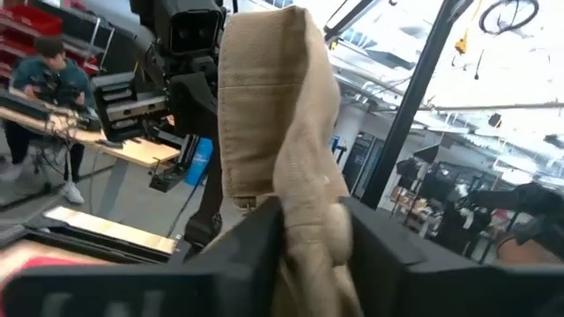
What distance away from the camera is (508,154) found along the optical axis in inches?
163.14

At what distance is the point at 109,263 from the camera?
0.645 m

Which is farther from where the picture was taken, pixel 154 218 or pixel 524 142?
pixel 524 142

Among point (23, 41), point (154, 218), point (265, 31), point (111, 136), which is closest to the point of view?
point (265, 31)

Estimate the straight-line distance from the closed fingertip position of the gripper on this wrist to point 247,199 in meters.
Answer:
0.032

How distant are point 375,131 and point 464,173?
4.968 feet

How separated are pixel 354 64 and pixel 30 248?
4567 millimetres

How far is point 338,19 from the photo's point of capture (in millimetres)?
2764

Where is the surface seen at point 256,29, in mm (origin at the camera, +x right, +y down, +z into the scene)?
(-13, -59, 127)

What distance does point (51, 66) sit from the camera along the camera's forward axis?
7.262 ft

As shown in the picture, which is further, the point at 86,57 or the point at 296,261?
the point at 86,57

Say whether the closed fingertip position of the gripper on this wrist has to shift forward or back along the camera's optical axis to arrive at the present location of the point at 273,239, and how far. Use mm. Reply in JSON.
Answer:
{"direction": "back", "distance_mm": 27}

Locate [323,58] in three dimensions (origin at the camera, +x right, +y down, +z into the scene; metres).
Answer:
(0.016, -0.042, 0.118)

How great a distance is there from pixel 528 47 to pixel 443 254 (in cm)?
397.2

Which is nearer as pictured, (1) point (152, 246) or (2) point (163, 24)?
(2) point (163, 24)

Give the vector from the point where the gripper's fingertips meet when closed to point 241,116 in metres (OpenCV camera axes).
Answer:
(-0.029, -0.039, 0.018)

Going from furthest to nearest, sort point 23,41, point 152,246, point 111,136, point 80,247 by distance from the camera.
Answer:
point 23,41 > point 152,246 > point 80,247 > point 111,136

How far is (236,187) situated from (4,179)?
10.785 feet

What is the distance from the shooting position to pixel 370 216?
0.086 meters

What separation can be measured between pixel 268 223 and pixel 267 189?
47 millimetres

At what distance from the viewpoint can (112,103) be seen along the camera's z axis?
0.746 feet

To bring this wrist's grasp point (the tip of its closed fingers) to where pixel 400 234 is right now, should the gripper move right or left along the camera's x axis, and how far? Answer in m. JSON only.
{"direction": "right", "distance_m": 0.020}

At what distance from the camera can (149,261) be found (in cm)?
69.0

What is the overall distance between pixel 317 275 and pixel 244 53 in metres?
0.096

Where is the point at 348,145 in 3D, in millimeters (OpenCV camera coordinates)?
(1080, -262, 4813)

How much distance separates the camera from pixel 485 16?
2.207m

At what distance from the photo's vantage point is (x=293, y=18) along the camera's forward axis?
0.124 meters
